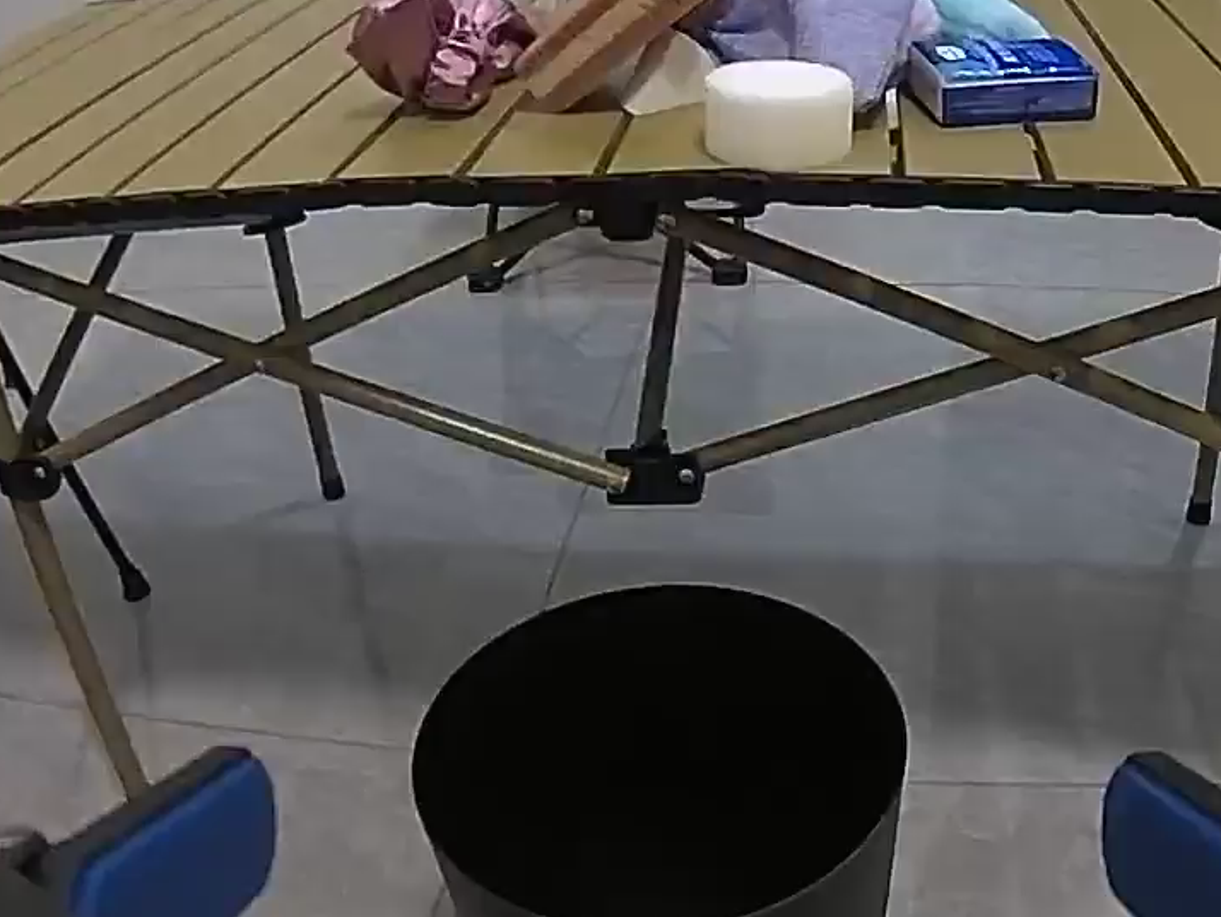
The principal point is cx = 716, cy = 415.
### Could you estimate the x, y, z coordinates of the crumpled pink wrapper relative to the camera? I'd like them in centimeters, and the axes are x forward, y right, z down.
(56.3, -11.8, -19.5)

### Taking the camera as the origin, where is the white foam disc? Express it as x, y, z in centimeters along x forward, y right, z down.
(48.4, 3.2, -13.7)

### Identify the blue tissue pack and give its position relative to the camera as x, y, z in centimeters, using the axes x forward, y right, z down.
(51.9, 13.3, -16.6)

